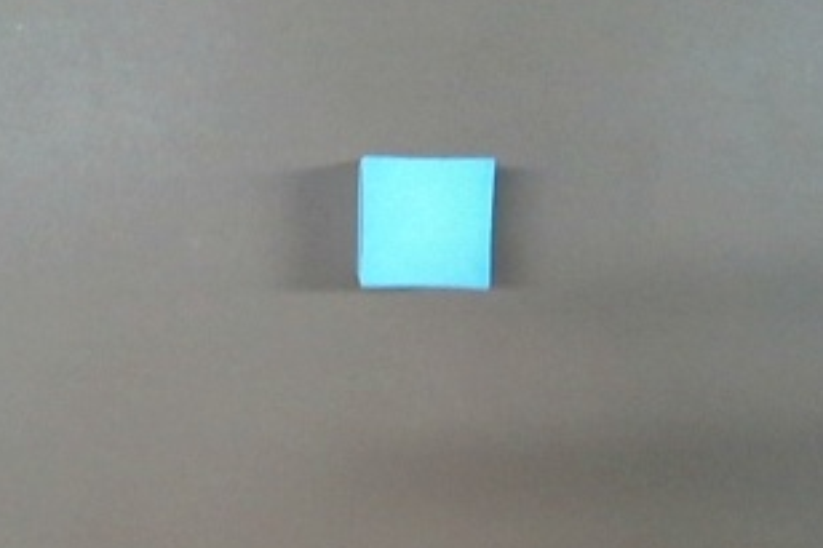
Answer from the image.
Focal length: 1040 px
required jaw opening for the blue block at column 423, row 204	6 centimeters
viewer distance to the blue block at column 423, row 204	48 centimeters
